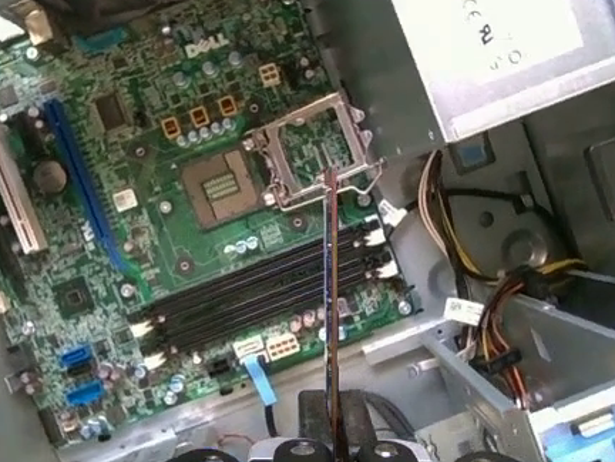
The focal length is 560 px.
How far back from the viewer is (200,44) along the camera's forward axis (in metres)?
0.34

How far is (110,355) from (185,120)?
15.4 centimetres

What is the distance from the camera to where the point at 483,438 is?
0.32 metres

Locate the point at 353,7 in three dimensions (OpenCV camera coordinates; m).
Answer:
(0.021, -0.104, 0.263)

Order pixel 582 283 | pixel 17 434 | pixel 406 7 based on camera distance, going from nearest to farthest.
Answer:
1. pixel 406 7
2. pixel 582 283
3. pixel 17 434

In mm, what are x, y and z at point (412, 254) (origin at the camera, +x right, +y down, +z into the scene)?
(67, 15, 364)

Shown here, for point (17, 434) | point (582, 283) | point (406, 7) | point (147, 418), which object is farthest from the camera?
point (147, 418)

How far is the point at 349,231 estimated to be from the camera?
0.35 m

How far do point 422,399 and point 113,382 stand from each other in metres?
0.20

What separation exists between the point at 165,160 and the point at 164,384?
14.0 centimetres

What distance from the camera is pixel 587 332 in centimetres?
24.0

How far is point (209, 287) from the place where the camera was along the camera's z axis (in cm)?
34.3

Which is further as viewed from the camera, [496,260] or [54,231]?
[496,260]

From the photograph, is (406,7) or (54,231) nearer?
(406,7)

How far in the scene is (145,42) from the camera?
342mm

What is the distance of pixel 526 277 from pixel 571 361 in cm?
5.3

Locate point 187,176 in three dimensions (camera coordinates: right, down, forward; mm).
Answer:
(-74, -34, 343)

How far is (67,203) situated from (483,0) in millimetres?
262

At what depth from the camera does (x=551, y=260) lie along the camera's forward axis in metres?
0.37

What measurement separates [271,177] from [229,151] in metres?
0.03

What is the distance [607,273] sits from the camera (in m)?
0.32

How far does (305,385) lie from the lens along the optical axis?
1.216 ft

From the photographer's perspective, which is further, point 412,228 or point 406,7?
point 412,228
